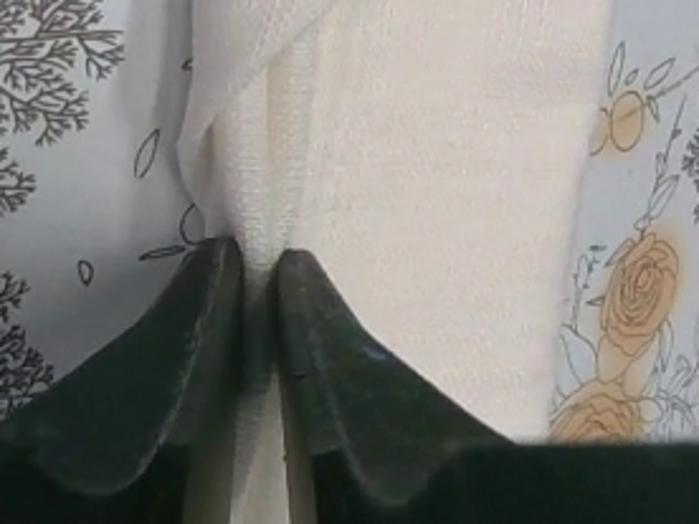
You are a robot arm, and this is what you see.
Operator: What's the spatial distance between point x=135, y=239 and point x=609, y=277, in centimetres?
Robot: roughly 11.6 centimetres
Operator: What's the spatial distance between point x=550, y=135 and point x=262, y=99, in centimetres?
Robot: roughly 6.0 centimetres
Operator: What's the spatial distance between point x=135, y=186 and point x=8, y=297, in centimetres?
Robot: roughly 2.4 centimetres
Operator: Distance from camera: which is greater, point x=135, y=186 or point x=609, y=277?
Robot: point x=609, y=277
